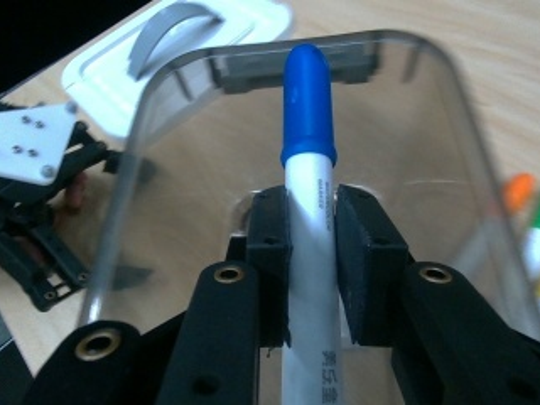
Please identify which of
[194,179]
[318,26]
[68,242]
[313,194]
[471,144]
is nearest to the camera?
[313,194]

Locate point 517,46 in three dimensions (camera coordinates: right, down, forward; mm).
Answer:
(240, -151, 350)

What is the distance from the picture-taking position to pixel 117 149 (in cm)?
35.8

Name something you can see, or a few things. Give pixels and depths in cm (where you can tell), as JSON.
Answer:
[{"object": "blue cap", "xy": [306, 102], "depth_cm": 12.1}, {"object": "clear plastic container", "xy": [459, 110]}]

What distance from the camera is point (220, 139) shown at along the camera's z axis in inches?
10.53

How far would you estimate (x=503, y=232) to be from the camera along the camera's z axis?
135 mm

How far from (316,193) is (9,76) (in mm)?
718

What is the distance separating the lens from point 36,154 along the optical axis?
0.20m

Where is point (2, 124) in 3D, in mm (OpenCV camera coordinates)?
(-145, -43, 199)

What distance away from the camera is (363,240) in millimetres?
77

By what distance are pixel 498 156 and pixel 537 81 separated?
0.312 ft

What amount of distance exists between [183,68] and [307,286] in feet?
0.54

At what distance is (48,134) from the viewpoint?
21.2 cm

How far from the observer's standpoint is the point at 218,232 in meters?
0.29

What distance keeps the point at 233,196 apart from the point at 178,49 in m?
0.21

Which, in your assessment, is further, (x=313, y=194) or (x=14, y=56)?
(x=14, y=56)

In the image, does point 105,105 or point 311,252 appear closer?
point 311,252

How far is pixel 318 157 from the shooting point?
0.358ft
